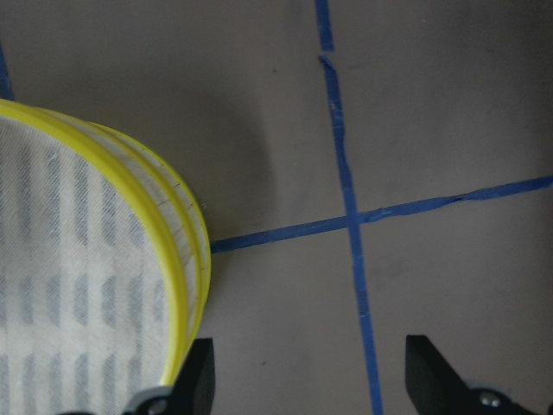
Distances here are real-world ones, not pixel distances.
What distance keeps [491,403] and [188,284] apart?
0.154m

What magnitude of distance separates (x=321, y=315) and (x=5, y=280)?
22.7 cm

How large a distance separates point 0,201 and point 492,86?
1.150 ft

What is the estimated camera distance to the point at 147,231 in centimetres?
19.9

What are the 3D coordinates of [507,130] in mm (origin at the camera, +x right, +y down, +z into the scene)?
(185, -63, 322)

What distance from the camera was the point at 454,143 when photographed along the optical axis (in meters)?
0.321

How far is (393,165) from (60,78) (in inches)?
10.34

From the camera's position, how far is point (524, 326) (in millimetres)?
352

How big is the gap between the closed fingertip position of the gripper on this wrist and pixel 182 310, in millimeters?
76

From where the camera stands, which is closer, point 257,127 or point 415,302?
point 257,127

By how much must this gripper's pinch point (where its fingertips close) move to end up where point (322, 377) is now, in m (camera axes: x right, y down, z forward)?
(0.027, 0.087, 0.185)

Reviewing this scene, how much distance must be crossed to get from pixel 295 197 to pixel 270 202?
0.81 inches

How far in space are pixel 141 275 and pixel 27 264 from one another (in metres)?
0.069

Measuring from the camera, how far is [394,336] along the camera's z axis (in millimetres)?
344

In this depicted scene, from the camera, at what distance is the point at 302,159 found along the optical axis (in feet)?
1.041

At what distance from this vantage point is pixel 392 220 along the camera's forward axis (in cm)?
32.8

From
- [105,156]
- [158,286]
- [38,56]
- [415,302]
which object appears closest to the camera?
[105,156]

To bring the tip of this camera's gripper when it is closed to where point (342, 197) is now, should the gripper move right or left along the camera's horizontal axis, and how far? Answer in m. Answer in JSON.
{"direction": "right", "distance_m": 0.040}

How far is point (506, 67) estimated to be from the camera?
315 millimetres

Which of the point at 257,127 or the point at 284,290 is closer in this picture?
the point at 257,127

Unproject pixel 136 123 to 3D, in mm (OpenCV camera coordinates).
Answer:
(-107, -65, 304)

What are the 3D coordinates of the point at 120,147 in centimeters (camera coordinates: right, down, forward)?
(-8.9, -3.5, 22.6)

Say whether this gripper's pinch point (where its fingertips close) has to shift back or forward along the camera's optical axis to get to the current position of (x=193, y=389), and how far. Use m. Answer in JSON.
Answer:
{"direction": "back", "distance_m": 0.049}

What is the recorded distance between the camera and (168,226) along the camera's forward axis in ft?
0.688

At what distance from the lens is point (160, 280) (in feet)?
0.730

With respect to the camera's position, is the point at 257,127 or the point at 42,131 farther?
the point at 257,127

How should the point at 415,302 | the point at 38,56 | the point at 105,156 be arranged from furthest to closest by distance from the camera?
the point at 415,302 → the point at 38,56 → the point at 105,156
